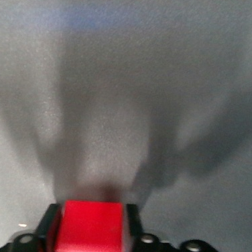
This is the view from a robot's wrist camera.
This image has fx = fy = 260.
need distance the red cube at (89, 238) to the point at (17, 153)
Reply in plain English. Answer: A straight line from the red cube at (89, 238) to the point at (17, 153) would be 2 inches long.
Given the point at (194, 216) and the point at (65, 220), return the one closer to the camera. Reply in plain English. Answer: Of the two, the point at (194, 216) and the point at (65, 220), the one nearest the camera is the point at (65, 220).
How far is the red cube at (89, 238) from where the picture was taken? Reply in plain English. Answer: From the look of it, the red cube at (89, 238) is 5 inches from the camera.
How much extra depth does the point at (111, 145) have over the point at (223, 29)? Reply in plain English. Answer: The depth gap between the point at (223, 29) and the farther point at (111, 145) is 1 inch.
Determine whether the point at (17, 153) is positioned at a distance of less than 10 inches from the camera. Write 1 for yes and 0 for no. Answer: 1
